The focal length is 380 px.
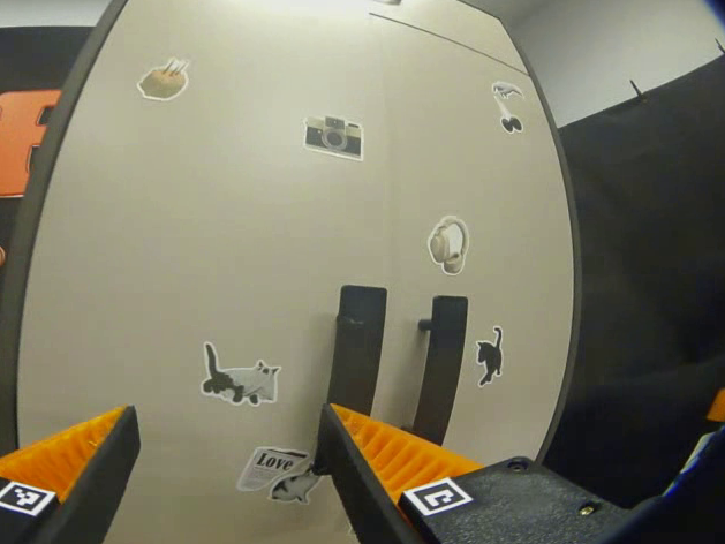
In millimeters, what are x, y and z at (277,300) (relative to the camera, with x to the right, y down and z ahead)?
(-54, 21, 233)

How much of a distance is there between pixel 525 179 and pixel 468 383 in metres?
0.24

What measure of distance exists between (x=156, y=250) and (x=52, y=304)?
0.264 feet

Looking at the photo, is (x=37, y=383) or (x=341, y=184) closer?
(x=37, y=383)

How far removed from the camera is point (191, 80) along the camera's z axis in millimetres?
224

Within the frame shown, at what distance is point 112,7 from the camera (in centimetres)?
19.9

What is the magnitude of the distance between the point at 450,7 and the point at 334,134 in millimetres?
372

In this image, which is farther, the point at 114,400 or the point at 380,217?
the point at 380,217

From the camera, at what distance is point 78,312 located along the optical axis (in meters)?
0.17

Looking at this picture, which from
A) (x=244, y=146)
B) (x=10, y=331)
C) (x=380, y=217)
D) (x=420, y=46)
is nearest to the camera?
(x=10, y=331)

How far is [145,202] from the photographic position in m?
0.20

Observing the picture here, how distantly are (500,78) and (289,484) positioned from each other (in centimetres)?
52.2

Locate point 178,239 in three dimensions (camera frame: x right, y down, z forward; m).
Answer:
(-0.114, -0.022, 0.208)

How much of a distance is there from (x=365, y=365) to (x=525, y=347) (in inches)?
7.77

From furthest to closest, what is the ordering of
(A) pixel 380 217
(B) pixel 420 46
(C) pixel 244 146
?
(B) pixel 420 46
(A) pixel 380 217
(C) pixel 244 146

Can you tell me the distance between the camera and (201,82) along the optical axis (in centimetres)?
22.7

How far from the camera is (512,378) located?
1.067 ft

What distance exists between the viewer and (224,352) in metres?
0.21

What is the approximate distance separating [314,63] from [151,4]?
0.18 meters

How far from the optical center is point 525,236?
0.35 metres

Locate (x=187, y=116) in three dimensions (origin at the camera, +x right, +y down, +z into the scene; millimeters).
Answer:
(-119, -127, 219)

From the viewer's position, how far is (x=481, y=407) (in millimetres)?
306

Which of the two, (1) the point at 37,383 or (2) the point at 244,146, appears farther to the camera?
(2) the point at 244,146
